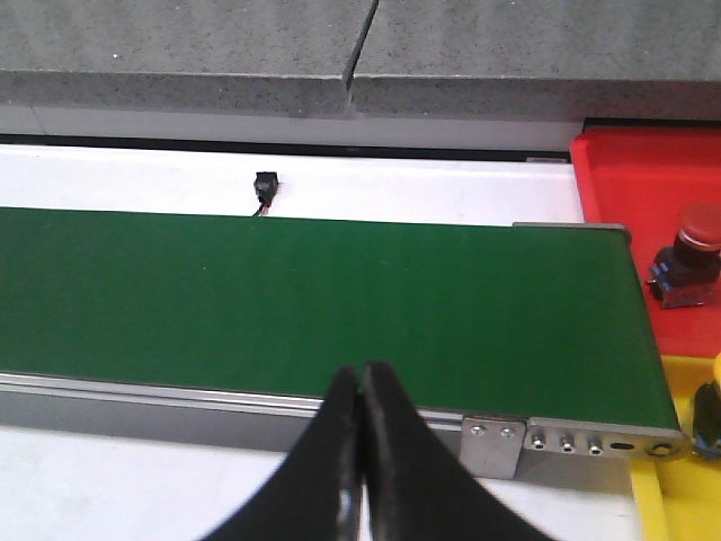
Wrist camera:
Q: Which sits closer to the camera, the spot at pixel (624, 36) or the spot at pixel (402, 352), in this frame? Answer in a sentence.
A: The spot at pixel (402, 352) is closest.
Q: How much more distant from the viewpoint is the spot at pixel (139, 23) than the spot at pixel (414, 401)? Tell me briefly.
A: 324 mm.
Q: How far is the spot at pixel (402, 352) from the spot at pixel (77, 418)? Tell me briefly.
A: Best guess: 221 mm.
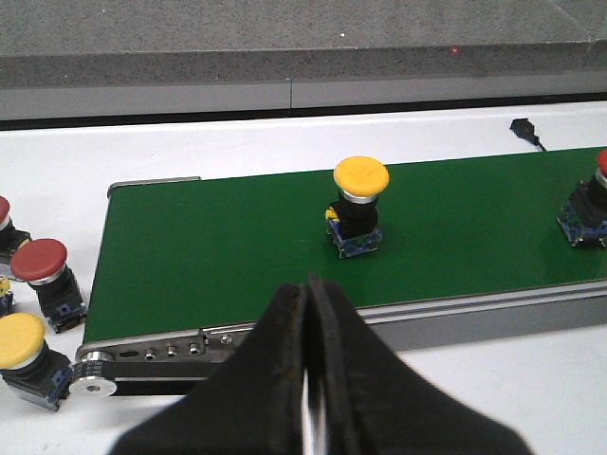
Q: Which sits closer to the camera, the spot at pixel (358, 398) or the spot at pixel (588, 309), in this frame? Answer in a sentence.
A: The spot at pixel (358, 398) is closest.
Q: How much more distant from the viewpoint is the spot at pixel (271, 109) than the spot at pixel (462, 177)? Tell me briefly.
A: 170 mm.
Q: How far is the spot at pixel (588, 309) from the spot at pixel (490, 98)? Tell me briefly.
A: Best guess: 343 mm.
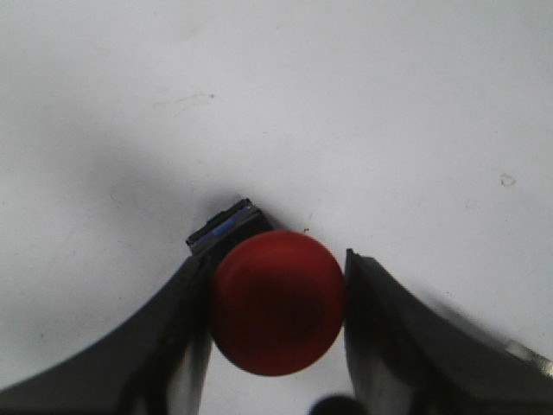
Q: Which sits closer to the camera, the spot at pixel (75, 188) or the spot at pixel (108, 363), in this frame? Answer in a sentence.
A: The spot at pixel (108, 363) is closest.
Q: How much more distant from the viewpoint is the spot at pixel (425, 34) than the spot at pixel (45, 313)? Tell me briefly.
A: 31 mm.
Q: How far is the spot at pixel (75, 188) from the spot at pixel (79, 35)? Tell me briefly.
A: Best guess: 58 mm.
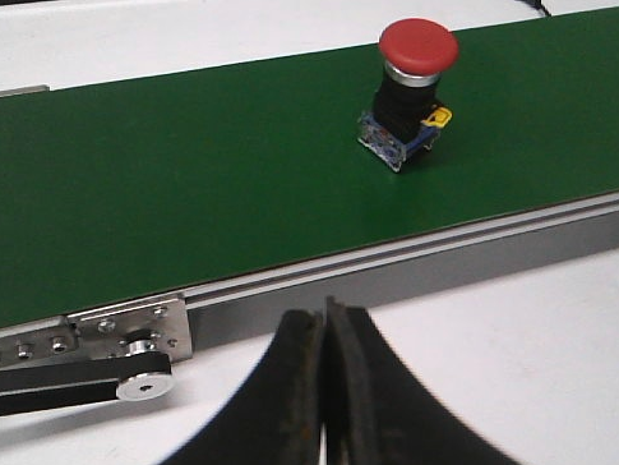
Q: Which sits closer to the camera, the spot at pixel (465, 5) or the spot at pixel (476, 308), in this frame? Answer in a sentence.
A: The spot at pixel (476, 308) is closest.
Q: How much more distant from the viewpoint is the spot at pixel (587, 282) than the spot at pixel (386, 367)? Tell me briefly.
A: 297 mm.
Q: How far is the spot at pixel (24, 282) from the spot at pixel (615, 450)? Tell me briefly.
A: Best guess: 310 mm.
